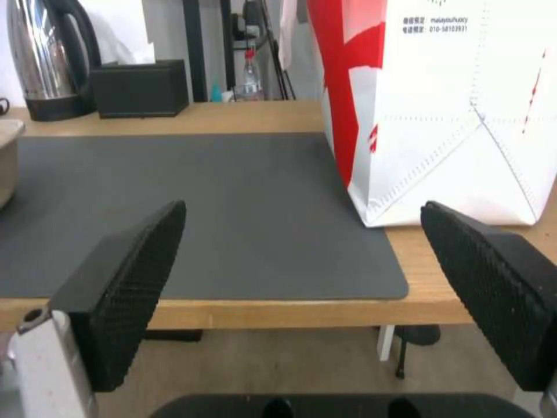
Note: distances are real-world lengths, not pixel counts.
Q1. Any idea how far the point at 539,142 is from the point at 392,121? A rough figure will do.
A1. About 6 in

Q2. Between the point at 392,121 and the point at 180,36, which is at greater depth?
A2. The point at 180,36

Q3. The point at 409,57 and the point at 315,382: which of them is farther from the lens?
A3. The point at 315,382

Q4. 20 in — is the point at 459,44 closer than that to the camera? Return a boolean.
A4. True

